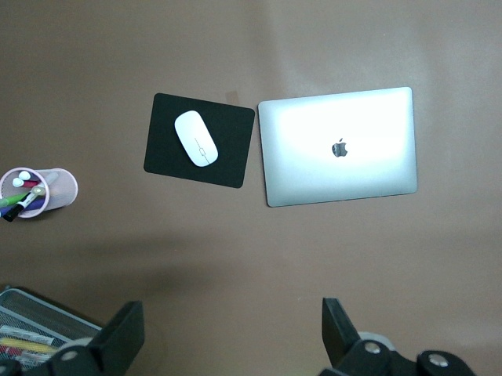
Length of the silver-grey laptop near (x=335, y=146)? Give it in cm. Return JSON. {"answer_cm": 30.2}
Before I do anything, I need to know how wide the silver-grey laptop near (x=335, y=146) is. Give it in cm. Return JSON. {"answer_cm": 21.0}
